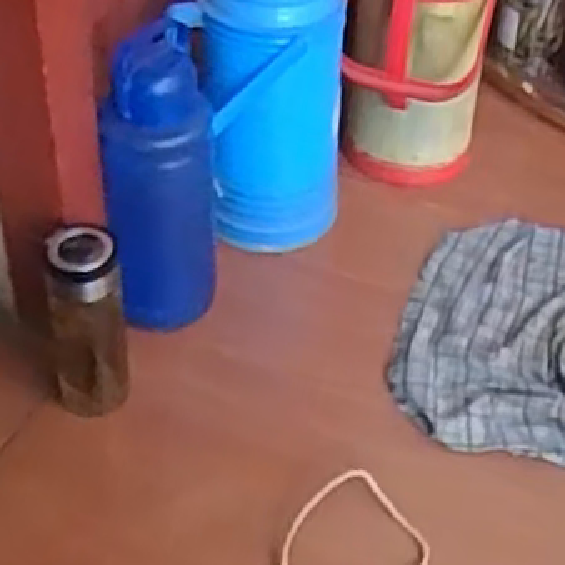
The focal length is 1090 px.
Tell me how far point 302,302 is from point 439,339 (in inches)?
5.93

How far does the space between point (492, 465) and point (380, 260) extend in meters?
0.27

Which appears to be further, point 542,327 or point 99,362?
point 542,327

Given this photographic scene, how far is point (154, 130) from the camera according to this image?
945 mm

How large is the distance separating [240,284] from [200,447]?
20.8cm

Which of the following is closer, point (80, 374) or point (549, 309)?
point (80, 374)

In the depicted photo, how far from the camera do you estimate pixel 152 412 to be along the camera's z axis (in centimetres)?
106.7

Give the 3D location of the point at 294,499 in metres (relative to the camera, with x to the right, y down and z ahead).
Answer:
(0.012, 0.190, 0.992)

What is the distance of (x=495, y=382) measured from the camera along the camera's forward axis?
1.07m

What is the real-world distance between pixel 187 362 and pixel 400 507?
0.860 ft

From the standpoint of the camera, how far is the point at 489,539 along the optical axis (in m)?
0.96

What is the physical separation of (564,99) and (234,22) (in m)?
0.55

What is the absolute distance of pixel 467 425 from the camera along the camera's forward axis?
1.04 metres

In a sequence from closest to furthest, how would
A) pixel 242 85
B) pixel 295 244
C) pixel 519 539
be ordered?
pixel 519 539
pixel 242 85
pixel 295 244

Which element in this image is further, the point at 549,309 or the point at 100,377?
the point at 549,309

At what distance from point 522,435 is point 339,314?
23.1 cm

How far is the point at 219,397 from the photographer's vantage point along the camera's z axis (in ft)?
3.52

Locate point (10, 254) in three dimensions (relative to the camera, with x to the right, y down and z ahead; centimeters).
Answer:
(-25.1, -2.8, 104.7)

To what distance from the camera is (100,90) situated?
95.7cm

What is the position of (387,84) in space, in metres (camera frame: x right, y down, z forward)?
(0.110, -0.208, 1.131)

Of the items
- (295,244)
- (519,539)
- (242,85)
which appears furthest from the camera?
(295,244)

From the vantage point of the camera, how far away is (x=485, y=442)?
1.03 meters

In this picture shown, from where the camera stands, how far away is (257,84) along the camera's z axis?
1.07 metres
